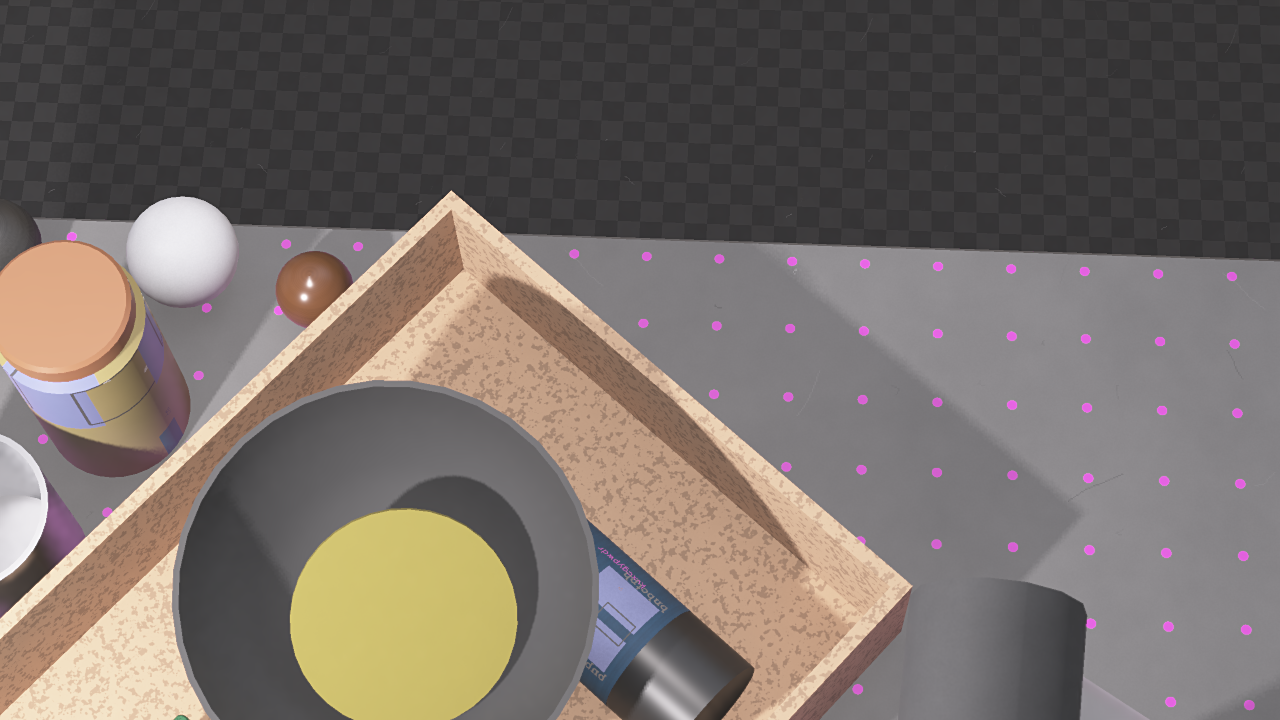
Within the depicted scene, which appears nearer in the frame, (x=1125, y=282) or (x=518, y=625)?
(x=518, y=625)

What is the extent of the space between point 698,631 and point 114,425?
29.6 cm

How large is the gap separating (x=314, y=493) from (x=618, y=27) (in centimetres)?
116.4

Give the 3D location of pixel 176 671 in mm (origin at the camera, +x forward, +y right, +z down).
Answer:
(1272, -226, 152)

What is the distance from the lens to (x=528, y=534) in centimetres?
121.8

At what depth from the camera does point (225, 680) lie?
1.19 metres

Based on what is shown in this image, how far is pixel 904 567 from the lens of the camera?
50.65 inches

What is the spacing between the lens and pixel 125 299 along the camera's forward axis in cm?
119.6

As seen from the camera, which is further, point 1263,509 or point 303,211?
point 303,211

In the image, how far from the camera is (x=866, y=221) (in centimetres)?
224.9

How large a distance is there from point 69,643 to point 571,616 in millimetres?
261

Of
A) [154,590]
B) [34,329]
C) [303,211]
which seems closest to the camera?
[34,329]

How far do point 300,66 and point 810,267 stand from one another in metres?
1.07

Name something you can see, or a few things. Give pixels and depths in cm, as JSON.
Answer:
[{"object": "bowl", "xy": [347, 480], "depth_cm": 123.0}, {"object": "ball", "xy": [310, 285], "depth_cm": 130.8}]

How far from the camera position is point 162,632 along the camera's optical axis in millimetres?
1279

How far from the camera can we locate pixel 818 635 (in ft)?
4.17

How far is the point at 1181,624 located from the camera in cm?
127.2

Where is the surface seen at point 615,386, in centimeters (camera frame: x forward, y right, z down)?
(130.0, -1.2, 1.3)
